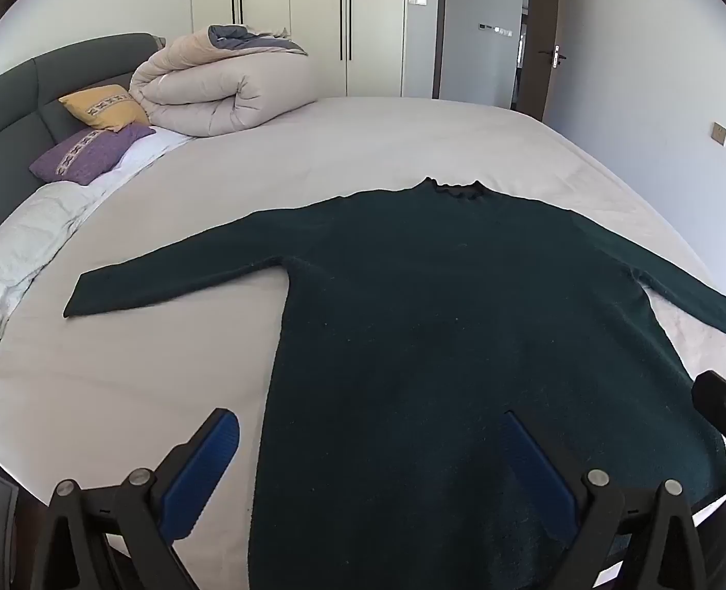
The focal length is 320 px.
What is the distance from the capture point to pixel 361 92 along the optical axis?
222.2cm

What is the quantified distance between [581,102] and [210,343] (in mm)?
2455

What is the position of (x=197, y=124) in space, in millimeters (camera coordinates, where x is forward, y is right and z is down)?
(909, -598, -631)

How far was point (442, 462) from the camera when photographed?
7.67 inches

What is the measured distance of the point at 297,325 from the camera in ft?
0.963

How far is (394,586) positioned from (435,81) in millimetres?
3222

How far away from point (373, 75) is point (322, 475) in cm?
269.8

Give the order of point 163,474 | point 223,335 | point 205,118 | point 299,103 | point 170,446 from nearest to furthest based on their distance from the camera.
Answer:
point 163,474 < point 170,446 < point 223,335 < point 205,118 < point 299,103

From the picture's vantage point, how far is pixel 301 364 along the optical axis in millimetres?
261

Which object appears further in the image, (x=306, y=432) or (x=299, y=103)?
(x=299, y=103)

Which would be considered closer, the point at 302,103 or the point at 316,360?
the point at 316,360

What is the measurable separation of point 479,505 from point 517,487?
0.032 m

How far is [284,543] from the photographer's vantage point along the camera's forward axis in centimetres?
15.2

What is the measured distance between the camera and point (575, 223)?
0.427 m

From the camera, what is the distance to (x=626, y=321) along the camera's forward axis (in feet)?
0.899

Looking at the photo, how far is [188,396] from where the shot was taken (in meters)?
0.242

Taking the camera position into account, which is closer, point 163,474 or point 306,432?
point 163,474

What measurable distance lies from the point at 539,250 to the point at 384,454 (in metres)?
0.328

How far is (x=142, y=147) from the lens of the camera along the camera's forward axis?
911 millimetres

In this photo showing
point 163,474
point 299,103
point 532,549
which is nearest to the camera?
point 163,474

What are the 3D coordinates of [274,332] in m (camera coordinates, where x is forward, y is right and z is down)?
(0.296, -0.086, 0.036)

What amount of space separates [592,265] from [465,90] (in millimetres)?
4098

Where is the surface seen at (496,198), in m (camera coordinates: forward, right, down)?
(0.481, 0.223, -0.165)
